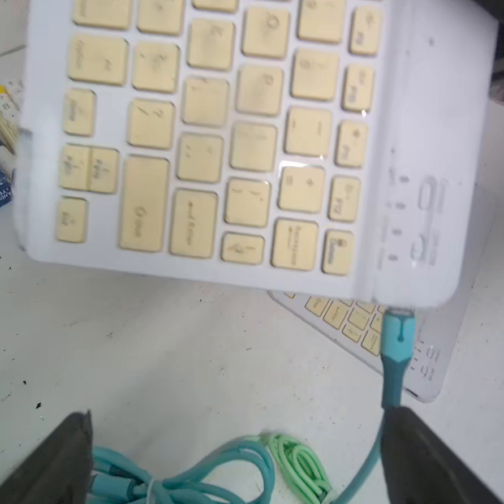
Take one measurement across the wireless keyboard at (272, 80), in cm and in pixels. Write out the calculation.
True size ~ 15.1 cm
Endpoints: (28, 49), (485, 107)
Size in pixels = sqrt((485 - 28)**2 + (107 - 49)**2) = 461 px
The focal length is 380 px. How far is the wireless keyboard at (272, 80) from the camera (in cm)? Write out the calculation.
Depth = focal length * true size / size in pixels = 380 * 15.1 / 461 = 12.4 cm
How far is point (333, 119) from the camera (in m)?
0.13
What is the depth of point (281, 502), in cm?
23.7
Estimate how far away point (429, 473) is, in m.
0.07
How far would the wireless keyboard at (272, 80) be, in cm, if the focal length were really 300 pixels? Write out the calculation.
Depth = focal length * true size / size in pixels = 300 * 15.1 / 461 = 9.8 cm
